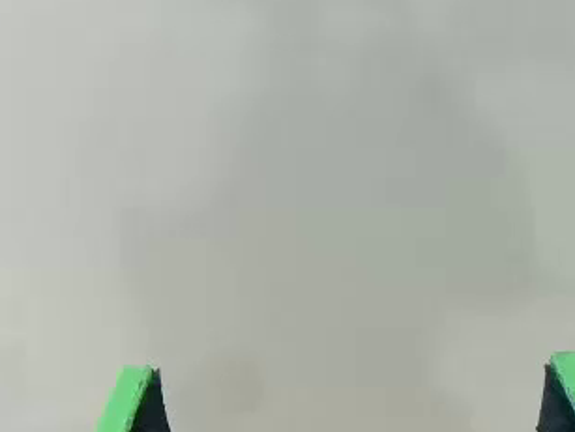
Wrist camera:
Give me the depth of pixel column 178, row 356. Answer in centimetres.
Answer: 26.6
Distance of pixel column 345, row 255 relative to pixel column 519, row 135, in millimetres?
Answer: 80
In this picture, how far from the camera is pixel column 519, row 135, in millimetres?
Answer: 245
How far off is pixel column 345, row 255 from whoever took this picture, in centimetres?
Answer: 25.5
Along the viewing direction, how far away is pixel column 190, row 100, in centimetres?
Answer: 27.3
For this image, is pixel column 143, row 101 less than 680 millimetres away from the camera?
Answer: yes
